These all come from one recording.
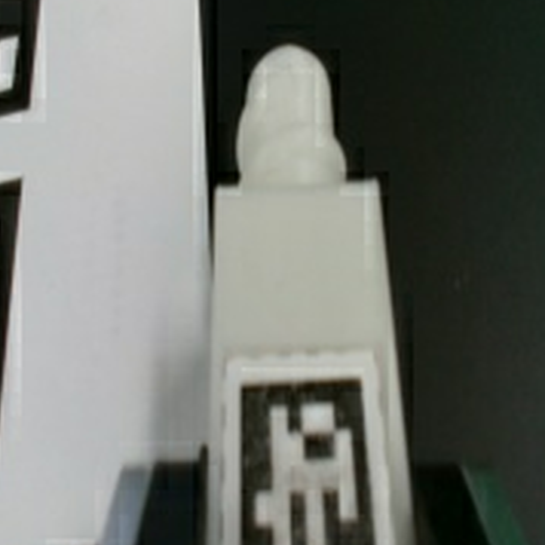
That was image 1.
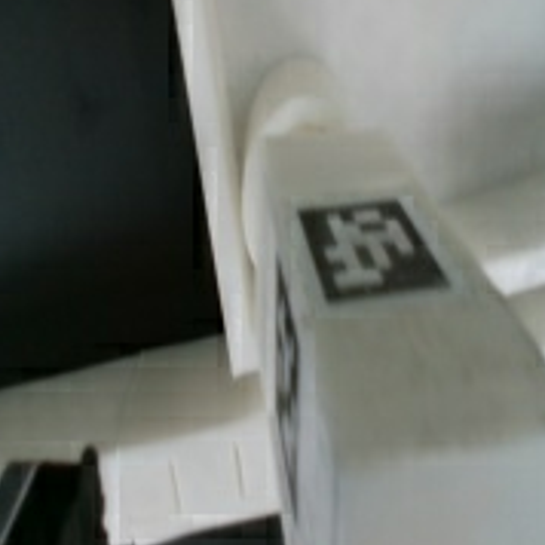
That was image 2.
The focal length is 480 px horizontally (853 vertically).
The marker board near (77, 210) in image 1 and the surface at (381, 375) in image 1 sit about 8.8 cm from each other.
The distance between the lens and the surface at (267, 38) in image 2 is 14.0 cm.
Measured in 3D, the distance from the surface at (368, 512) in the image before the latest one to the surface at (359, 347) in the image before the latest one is 1.3 cm.
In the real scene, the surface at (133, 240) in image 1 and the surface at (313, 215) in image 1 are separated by 6.1 cm, point to point.
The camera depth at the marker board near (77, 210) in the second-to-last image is 12.6 cm.
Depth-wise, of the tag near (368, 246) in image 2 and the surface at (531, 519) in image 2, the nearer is the surface at (531, 519) in image 2.
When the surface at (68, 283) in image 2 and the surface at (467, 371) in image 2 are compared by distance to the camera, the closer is the surface at (467, 371) in image 2.
